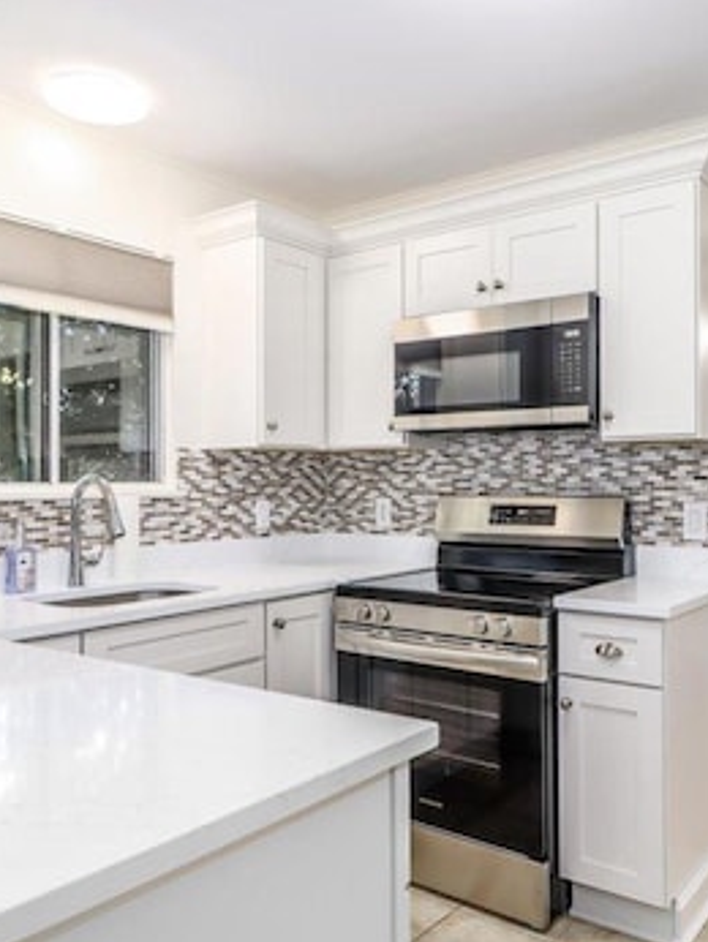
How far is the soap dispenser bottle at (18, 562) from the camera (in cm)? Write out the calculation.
Endpoints: (20, 519), (20, 595)
Real size ≈ 22.4 cm
Size in the image = 595 − 519 = 76 px
Focal length ≈ 860 px
Distance from the camera = focal length × real size / size in the image = 860 × 22.4 / 76 = 253.5 cm
